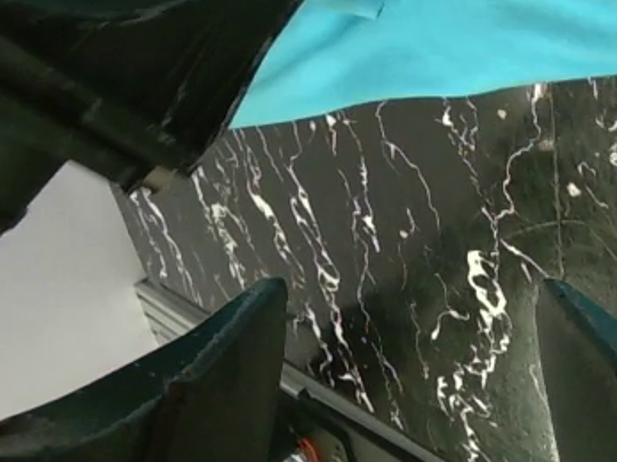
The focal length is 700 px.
Prompt: Depth to the surface at 345,150, please. Give it in centimetres. Round it. Number only.
Response: 43

Prompt: I want to know how far the surface at 576,223 is from the camera. Give it in centimetres. Round it. Number only.
Response: 31

Prompt: Which has the lower depth value, the surface at 326,45 or the surface at 376,390?
Response: surface at 326,45

Prompt: The surface at 352,15 — depth (centimetres)? Round it. Number only.
Response: 34

Prompt: Let me know how far beyond the surface at 537,283 the surface at 402,269 sits along the viewing direction. Give it in centimetres. Round it. Number only.
Response: 9

